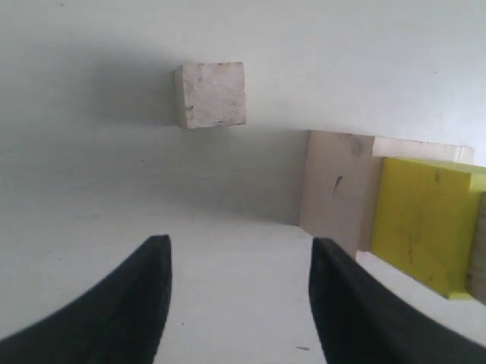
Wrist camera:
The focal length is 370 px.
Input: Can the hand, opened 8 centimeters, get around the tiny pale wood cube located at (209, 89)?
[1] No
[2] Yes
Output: [2] Yes
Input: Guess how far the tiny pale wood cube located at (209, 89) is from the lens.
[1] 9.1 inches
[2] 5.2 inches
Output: [1] 9.1 inches
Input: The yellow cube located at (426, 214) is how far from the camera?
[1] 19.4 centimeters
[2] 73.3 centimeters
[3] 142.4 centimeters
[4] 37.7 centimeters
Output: [1] 19.4 centimeters
